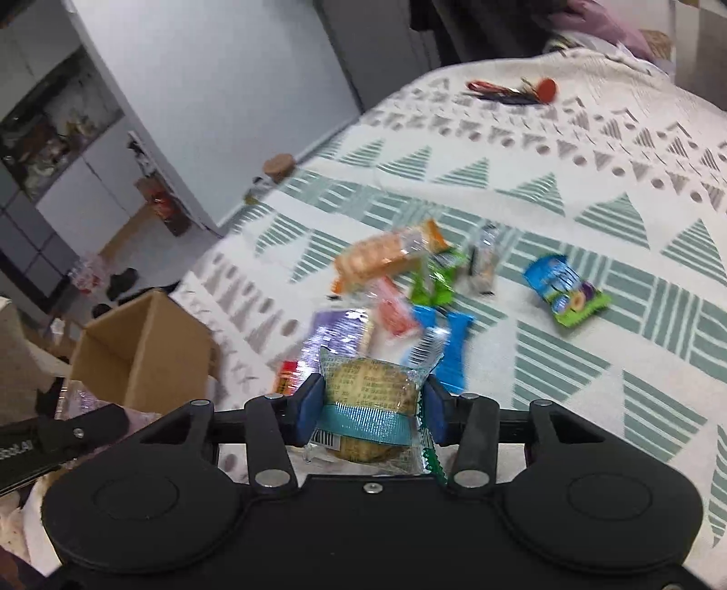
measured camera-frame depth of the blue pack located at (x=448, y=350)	8.2 inches
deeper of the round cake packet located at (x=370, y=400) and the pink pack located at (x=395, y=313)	the pink pack
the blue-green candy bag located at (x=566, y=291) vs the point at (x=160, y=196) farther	the point at (x=160, y=196)
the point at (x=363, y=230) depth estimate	13.6 inches
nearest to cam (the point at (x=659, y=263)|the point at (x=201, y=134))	the point at (x=659, y=263)
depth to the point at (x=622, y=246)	8.5 inches
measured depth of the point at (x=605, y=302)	7.5 inches
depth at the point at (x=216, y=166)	46.6 inches
